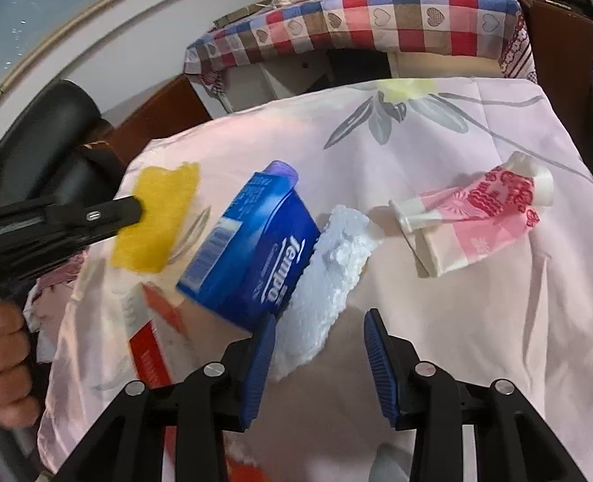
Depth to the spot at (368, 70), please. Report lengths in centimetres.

121.3 cm

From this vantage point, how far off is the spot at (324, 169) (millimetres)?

202 mm

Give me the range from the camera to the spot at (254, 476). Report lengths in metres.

0.096 m

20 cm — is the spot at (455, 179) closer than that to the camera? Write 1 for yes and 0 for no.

1

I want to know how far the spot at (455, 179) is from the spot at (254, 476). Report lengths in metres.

0.206 m

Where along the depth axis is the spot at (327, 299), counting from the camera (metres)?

0.136 m

